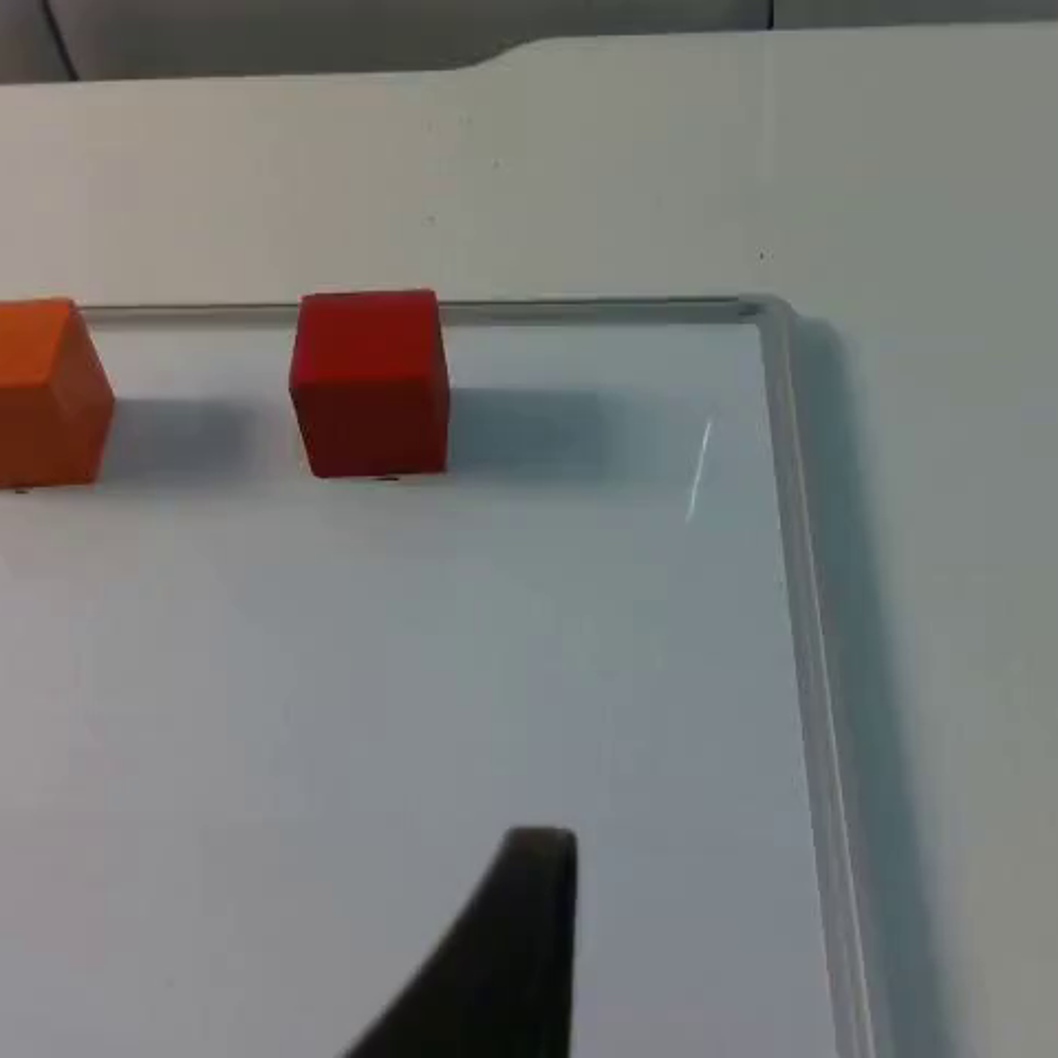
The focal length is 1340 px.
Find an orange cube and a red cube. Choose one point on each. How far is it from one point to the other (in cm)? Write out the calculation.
Orange cube: at (16, 393), depth ≈ 47.4 cm
Red cube: at (371, 384), depth ≈ 47.5 cm
Offset across the image ≈ 12.3 cm
Depth offset = 47.5 − 47.4 = 0.1 cm
Distance = √(offset across the image² + depth offset²) = √(12.3² + 0.1²) = 12.3 cm
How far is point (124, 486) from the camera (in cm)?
51.8
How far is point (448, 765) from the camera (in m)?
0.43
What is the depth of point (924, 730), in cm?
44.1
